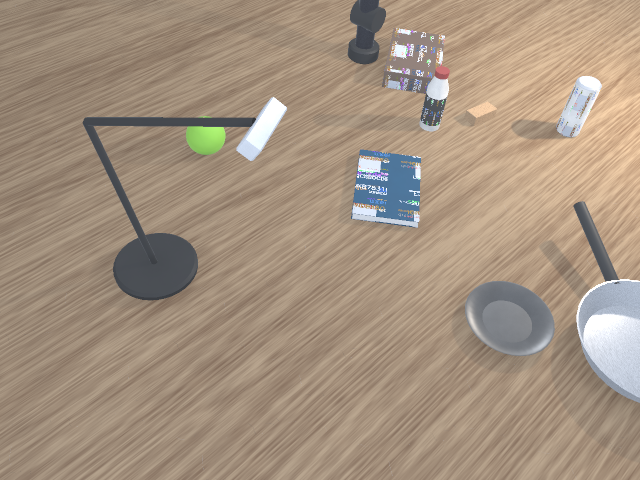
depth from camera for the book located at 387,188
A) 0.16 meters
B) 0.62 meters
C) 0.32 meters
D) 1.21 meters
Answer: D)
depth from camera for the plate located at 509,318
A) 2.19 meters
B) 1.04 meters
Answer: B)
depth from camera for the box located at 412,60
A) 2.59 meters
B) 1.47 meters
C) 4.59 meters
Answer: B)
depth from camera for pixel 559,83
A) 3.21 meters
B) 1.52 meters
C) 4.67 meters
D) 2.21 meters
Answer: B)
